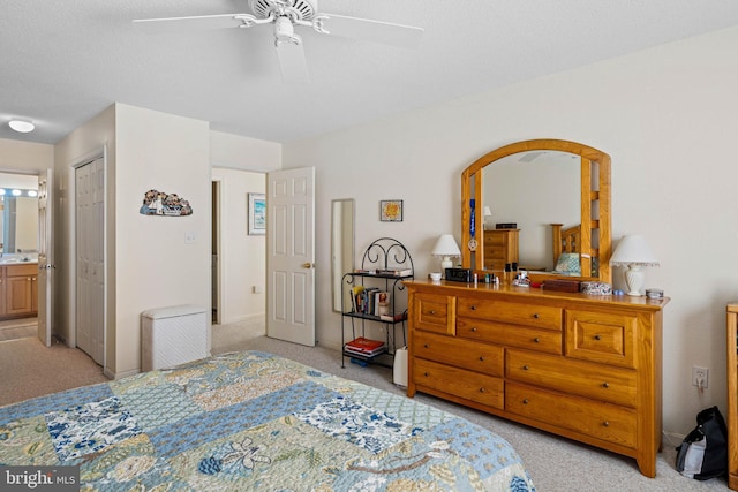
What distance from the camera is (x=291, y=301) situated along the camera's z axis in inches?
184

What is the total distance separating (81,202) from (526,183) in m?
4.48

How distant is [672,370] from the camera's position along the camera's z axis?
2391 mm

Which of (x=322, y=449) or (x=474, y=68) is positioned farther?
(x=474, y=68)

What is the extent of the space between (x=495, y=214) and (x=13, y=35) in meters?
3.29

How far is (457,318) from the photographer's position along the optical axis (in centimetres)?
283

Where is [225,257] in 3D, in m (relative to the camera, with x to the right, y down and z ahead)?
(-2.05, 0.16, 5.65)

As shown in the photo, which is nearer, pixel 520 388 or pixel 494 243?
pixel 520 388

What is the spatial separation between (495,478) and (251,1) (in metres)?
2.05

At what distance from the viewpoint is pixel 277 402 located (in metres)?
1.49

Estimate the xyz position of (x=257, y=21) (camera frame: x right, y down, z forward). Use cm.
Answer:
(-51, -104, 182)

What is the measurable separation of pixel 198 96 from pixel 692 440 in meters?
4.04

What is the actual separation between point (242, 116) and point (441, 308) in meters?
2.67

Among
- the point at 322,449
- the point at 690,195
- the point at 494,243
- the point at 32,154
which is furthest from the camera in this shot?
the point at 32,154

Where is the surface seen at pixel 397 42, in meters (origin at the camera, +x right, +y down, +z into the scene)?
(0.13, -0.97, 1.89)

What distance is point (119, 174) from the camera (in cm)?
344

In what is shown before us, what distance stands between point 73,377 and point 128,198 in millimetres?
1691

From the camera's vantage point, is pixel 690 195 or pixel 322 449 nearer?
pixel 322 449

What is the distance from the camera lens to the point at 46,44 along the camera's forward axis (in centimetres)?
237

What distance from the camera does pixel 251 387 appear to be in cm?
164

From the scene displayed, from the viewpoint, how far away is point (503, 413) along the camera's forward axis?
8.53ft

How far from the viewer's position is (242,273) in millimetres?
5871

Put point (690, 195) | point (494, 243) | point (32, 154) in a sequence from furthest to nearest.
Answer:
point (32, 154) → point (494, 243) → point (690, 195)
